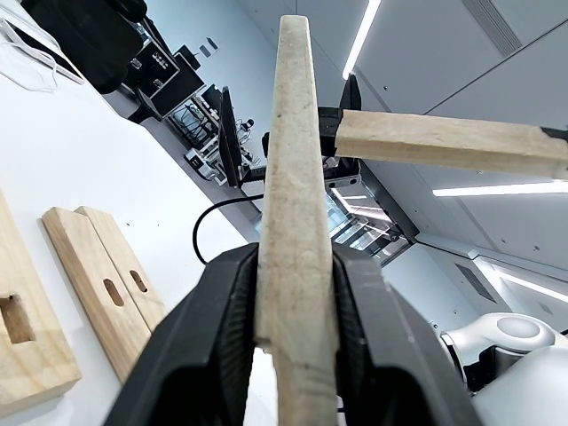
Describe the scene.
A black gripper holds a long, pale wooden piece upright in front of the camera, above a white table with slotted wooden boards. Another wooden bar extends in from the right, and part of a white robot arm is at the lower right. The tilted view shows a bright room with ceiling strip lights and equipment in the background.

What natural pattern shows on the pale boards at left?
Wood grain

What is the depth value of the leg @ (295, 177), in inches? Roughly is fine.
4

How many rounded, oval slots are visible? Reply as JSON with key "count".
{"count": 2}

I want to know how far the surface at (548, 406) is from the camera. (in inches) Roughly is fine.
8

